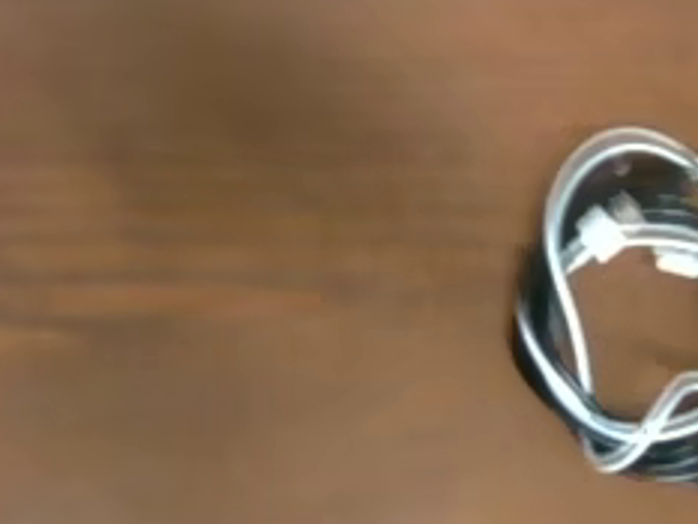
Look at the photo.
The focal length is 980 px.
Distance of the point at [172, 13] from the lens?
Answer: 42.1 centimeters
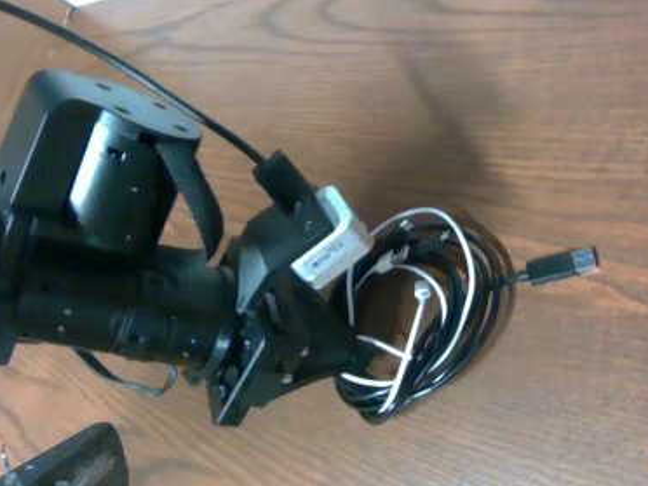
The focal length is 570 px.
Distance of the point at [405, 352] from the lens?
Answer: 34.6 centimeters
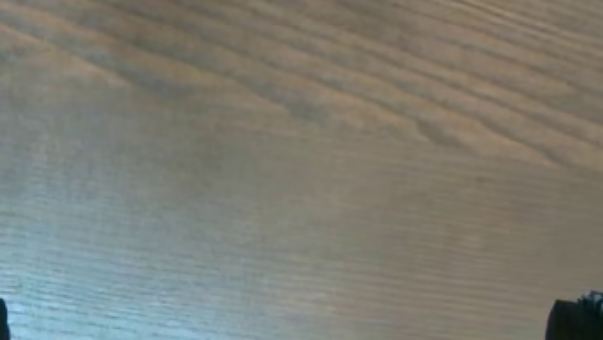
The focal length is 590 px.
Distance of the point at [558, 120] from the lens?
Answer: 38.7 centimeters
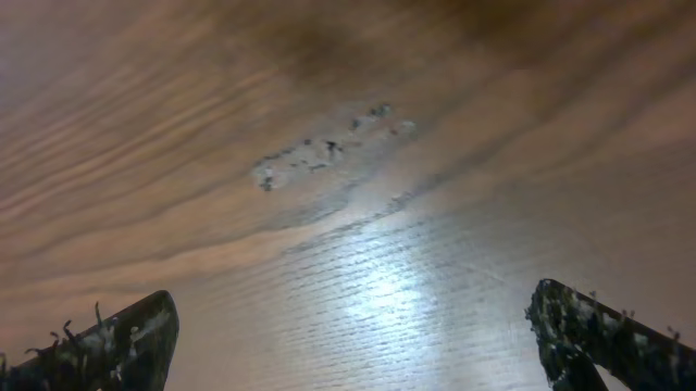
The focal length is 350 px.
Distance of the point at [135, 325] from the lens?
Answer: 7.7 centimeters
